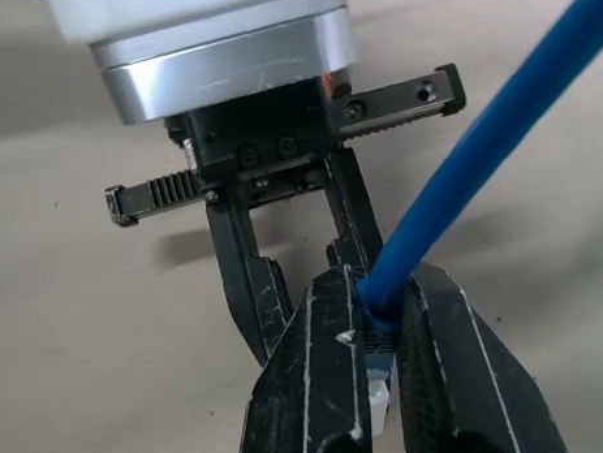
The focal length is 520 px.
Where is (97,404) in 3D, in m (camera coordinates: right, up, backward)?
(-0.058, -0.050, -0.148)

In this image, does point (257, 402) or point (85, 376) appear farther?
point (85, 376)

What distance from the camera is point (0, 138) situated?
0.698ft

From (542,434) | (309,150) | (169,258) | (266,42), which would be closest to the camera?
(542,434)

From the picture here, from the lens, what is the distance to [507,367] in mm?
63

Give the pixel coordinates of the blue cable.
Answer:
[539,80]

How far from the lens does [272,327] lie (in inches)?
5.01

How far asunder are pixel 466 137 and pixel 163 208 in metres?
0.112

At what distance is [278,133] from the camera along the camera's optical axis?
128 mm

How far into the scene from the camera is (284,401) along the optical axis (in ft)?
0.209

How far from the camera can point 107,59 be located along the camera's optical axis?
0.090 meters

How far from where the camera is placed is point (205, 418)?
0.144 metres

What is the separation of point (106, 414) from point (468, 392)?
0.119m

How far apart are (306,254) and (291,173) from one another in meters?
0.038

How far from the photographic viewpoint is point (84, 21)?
0.274ft

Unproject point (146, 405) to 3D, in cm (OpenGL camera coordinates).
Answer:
(-4.4, -5.1, -14.7)

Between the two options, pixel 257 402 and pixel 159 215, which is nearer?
pixel 257 402
